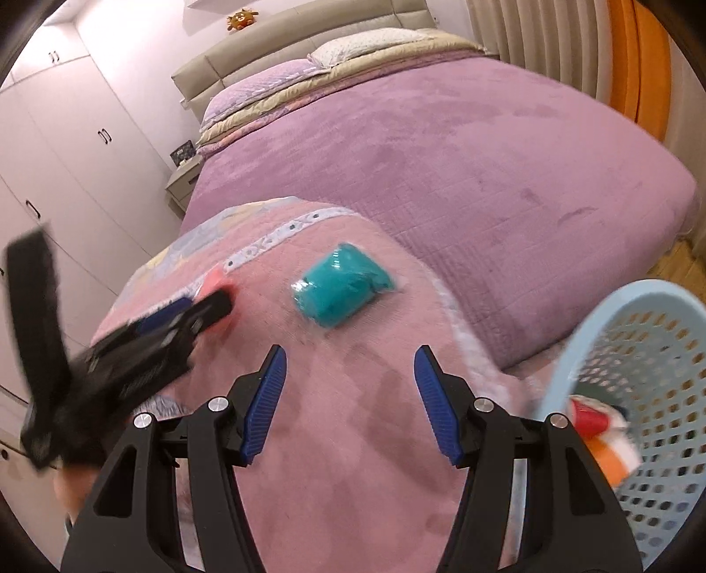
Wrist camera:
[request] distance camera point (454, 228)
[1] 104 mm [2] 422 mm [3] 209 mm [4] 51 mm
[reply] 2
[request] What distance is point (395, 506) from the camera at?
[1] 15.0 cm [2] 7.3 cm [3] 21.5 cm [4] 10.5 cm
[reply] 4
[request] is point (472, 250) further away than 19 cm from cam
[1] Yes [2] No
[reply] 1
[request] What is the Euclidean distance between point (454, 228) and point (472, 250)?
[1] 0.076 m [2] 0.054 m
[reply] 2
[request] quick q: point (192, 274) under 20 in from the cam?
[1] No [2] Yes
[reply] 2
